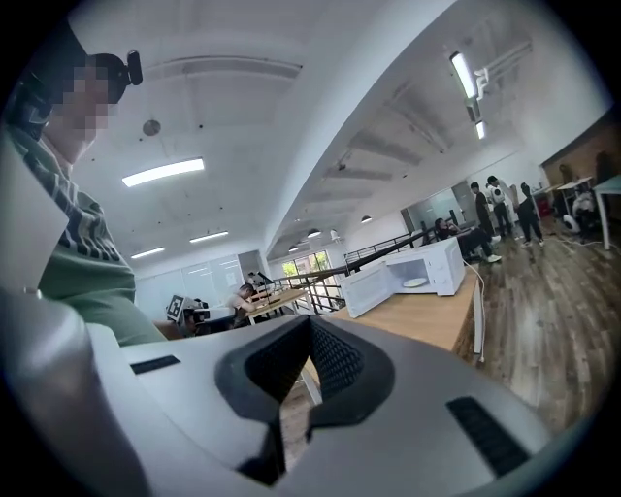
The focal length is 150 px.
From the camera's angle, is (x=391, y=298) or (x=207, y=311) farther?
(x=391, y=298)

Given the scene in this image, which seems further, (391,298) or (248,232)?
(248,232)

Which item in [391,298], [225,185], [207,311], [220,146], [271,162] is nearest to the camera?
[207,311]

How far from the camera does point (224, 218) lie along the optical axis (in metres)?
5.097

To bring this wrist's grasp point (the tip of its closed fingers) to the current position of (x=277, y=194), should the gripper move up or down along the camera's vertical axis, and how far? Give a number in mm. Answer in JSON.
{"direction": "up", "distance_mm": 1119}

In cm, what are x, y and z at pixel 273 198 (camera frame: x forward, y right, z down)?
(332.2, -92.0, -112.7)

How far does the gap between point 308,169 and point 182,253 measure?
5603 mm

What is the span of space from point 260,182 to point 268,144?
1.300m

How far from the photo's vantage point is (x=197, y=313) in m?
0.273

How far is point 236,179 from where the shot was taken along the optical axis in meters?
3.321

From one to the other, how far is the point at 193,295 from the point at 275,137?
548.4 cm

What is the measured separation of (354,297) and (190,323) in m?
0.797

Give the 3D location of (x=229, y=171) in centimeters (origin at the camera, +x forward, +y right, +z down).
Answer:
(297.1, -194.5, -176.3)

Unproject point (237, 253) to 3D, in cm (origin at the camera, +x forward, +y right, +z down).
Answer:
(526.7, -287.1, 30.5)

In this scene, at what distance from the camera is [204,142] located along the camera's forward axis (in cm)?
195.2

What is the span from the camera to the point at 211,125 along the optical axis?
5.603ft

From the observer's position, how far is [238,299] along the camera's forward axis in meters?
1.950

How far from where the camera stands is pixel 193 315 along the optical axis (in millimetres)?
270

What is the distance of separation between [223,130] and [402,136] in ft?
14.018

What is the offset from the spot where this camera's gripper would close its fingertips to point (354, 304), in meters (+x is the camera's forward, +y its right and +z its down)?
(0.715, 0.262, 0.296)

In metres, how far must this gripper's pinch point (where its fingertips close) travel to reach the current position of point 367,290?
0.876

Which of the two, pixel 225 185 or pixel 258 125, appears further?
pixel 225 185

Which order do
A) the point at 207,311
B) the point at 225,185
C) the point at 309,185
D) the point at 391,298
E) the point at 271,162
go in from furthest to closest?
the point at 225,185 → the point at 271,162 → the point at 309,185 → the point at 391,298 → the point at 207,311

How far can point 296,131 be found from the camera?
1.707m

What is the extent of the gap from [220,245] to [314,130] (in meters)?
5.271

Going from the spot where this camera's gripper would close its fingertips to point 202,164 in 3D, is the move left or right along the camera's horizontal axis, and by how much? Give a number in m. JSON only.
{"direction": "left", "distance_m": 1.463}

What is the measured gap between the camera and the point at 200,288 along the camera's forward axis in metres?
4.382
